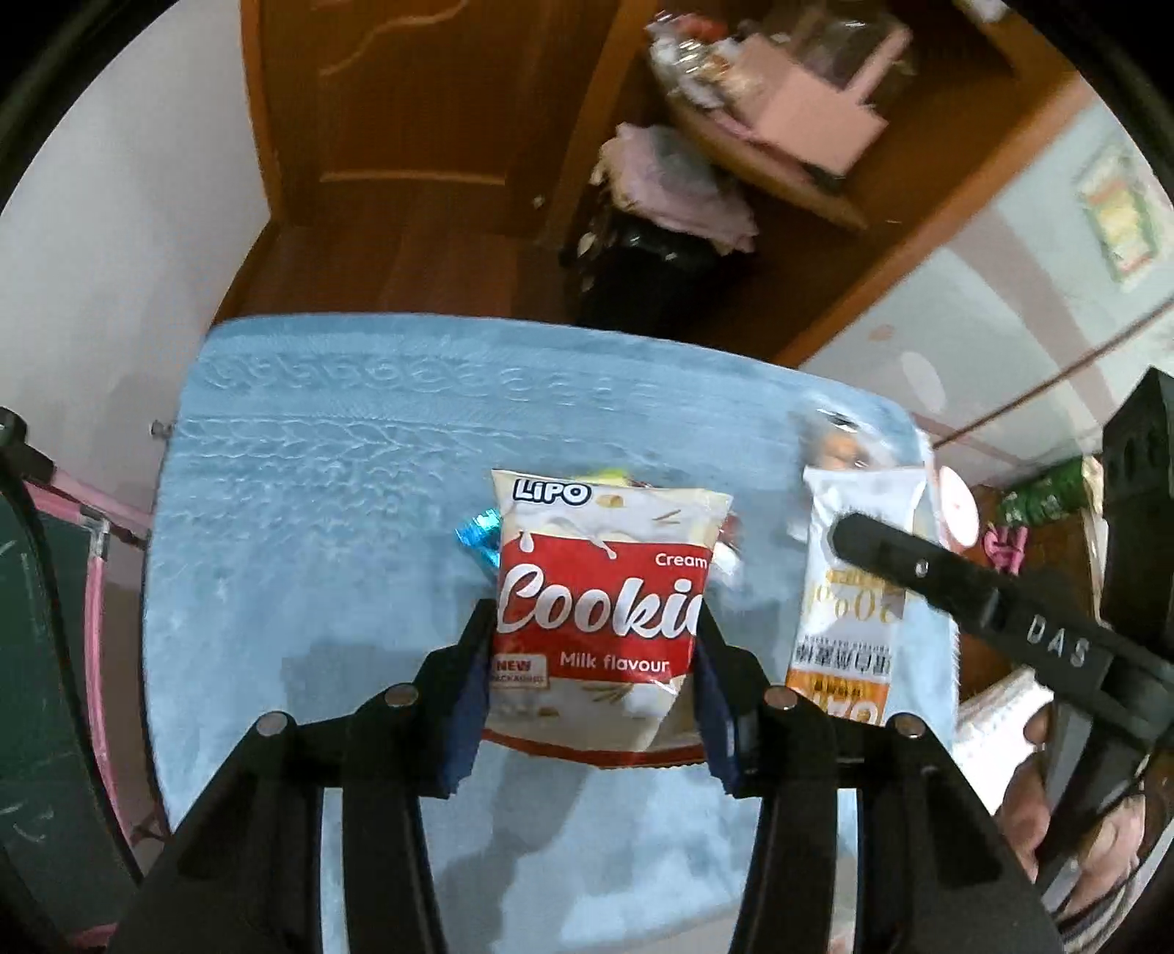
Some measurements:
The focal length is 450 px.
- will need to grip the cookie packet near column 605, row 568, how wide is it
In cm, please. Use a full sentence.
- In reality, the cookie packet near column 605, row 568 is 4.5 centimetres wide.
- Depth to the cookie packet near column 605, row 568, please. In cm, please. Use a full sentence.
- Relative to the camera, the cookie packet near column 605, row 568 sits at a depth of 10.3 centimetres.
